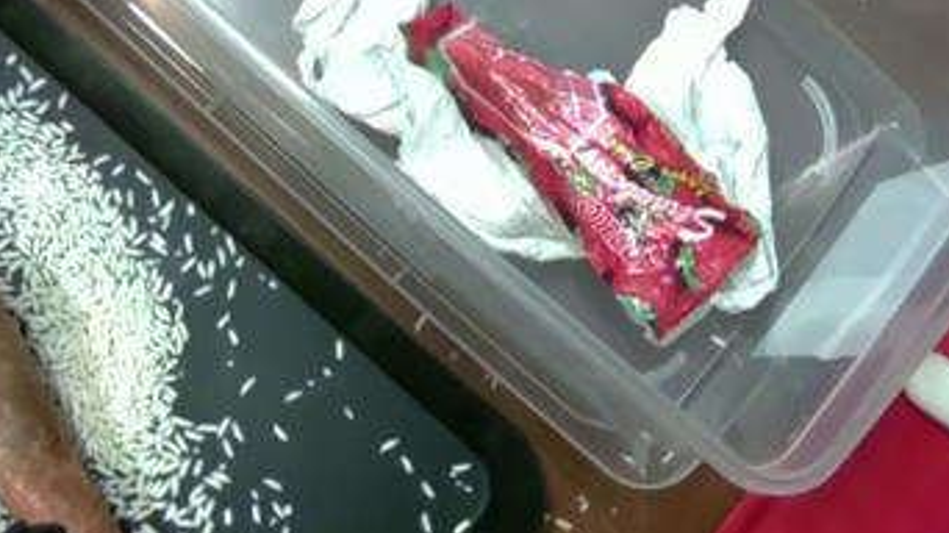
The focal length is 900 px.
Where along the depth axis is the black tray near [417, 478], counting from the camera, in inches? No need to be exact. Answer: I'd estimate 12 in.
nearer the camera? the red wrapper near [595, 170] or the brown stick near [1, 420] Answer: Looks like the brown stick.
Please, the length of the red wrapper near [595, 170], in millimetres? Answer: About 130 mm, I think.
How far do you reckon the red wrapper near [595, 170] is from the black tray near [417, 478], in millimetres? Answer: approx 117 mm
